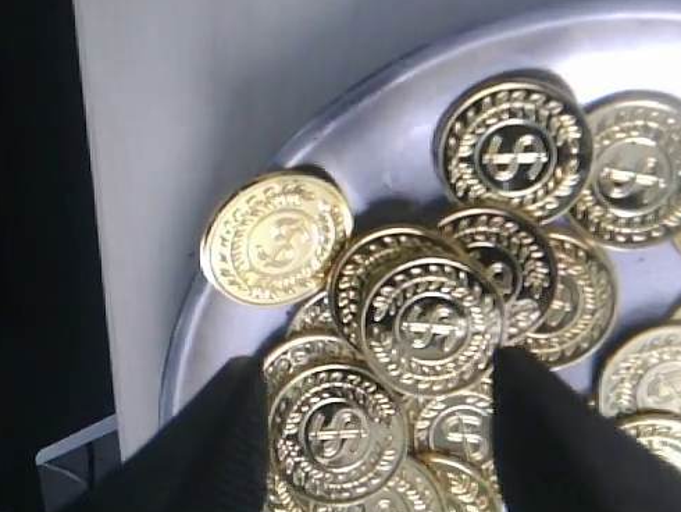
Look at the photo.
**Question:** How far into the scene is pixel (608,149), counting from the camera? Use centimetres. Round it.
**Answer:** Approx. 15 centimetres.

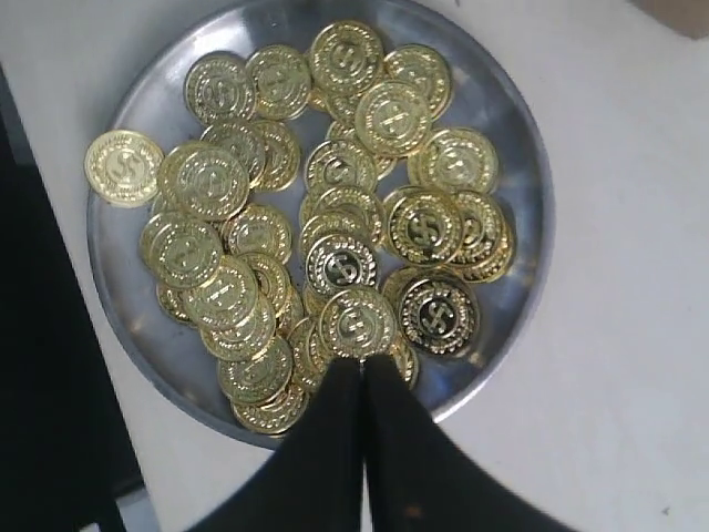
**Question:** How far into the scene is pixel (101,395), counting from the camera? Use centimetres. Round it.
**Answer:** Approx. 35 centimetres.

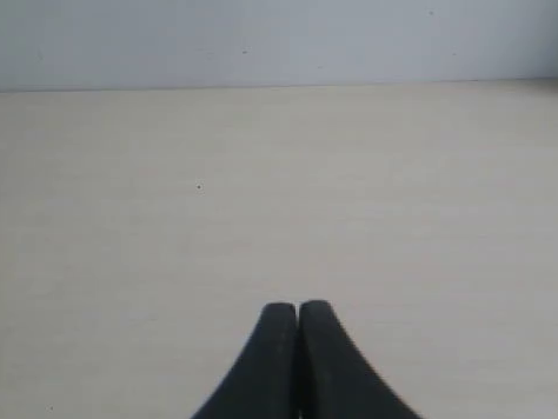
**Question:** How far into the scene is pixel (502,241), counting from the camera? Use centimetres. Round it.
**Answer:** Approx. 43 centimetres.

